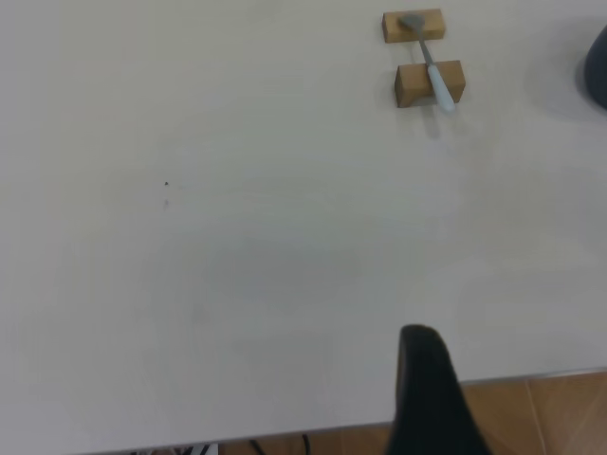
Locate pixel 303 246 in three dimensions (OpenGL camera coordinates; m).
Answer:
(-0.005, -0.010, -0.480)

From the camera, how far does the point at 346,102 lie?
545mm

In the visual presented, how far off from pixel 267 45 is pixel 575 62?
297mm

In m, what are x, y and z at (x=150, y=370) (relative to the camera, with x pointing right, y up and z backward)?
(-0.119, -0.102, -0.437)

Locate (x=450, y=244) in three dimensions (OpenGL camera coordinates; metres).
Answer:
(0.115, -0.008, -0.479)

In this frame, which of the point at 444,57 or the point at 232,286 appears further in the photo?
the point at 444,57

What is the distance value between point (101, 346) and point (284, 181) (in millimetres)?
200

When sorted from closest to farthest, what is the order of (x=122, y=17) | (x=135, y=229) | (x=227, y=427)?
(x=227, y=427)
(x=135, y=229)
(x=122, y=17)

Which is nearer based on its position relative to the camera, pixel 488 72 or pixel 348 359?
pixel 348 359

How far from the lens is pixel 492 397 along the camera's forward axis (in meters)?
1.17

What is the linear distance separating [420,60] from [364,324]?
27.4 cm

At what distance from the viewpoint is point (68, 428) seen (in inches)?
16.52

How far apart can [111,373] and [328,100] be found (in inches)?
11.97

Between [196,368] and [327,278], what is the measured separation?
12.2 centimetres

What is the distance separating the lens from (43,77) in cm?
56.3

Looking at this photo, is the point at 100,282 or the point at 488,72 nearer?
the point at 100,282

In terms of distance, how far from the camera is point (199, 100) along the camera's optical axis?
0.55m

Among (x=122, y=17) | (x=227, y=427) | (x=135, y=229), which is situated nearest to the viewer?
(x=227, y=427)

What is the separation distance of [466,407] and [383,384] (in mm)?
351

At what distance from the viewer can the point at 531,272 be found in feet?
1.53

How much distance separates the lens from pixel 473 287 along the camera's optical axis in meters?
0.46

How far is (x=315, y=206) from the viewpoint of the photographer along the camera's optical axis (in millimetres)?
497

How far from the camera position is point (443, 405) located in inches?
3.63
